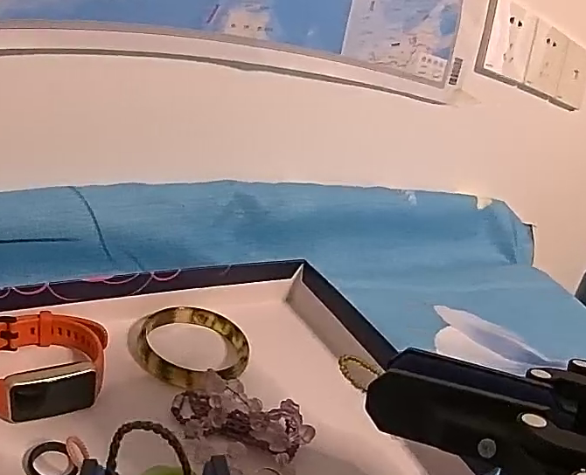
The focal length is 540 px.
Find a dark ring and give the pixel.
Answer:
(52,463)

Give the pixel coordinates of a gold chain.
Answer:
[354, 371]

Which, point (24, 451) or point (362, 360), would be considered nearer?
point (24, 451)

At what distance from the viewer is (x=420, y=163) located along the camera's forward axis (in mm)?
530

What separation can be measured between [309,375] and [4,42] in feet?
0.87

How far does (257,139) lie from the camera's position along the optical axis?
411 millimetres

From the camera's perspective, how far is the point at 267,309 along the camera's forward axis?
13.61 inches

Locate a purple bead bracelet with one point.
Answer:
(239,423)

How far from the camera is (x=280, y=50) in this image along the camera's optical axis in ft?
1.27

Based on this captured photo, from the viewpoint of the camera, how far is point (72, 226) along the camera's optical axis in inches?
12.88

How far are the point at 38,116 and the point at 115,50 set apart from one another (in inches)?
2.57

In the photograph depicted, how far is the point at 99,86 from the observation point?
322 mm

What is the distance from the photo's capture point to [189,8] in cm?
33.3

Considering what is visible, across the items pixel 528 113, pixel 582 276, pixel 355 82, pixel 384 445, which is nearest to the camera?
pixel 384 445

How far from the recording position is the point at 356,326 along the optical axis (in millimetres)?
319

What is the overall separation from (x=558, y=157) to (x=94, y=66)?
2.041 ft

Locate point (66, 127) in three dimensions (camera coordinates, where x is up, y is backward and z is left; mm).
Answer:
(76, -322, 141)

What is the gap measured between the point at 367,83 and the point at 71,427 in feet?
1.18

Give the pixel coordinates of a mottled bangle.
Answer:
(187, 343)

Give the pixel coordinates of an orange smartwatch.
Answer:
(40, 367)

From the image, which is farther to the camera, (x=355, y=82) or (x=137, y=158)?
(x=355, y=82)

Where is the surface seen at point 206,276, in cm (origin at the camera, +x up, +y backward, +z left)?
(-2.3, -31.6, 5.1)
